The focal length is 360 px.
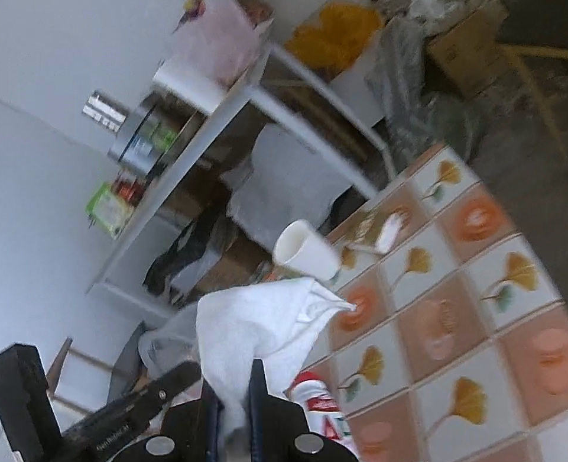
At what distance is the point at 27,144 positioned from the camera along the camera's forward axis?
217.6 centimetres

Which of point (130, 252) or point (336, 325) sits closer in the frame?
point (336, 325)

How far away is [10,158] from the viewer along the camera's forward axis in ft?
6.633

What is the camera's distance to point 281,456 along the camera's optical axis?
73 millimetres

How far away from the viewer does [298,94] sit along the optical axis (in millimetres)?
1559

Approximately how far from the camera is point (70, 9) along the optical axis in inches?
68.61

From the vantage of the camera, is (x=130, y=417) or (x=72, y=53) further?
(x=72, y=53)

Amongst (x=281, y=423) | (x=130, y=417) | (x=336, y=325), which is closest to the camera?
(x=281, y=423)

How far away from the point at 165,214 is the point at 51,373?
1.068 m

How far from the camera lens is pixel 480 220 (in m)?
0.385

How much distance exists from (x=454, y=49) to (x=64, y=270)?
232.5 cm

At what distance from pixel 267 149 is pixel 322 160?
0.241 m

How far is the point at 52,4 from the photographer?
1696 mm

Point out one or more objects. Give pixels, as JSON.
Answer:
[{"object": "crumpled white tissue", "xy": [261, 327]}]

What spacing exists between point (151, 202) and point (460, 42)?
1259mm

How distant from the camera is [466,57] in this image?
1143 mm

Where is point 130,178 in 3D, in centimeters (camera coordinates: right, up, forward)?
(-63.3, 23.4, 142.4)

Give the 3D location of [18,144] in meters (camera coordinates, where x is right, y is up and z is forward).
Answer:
(-1.902, 0.728, 2.119)
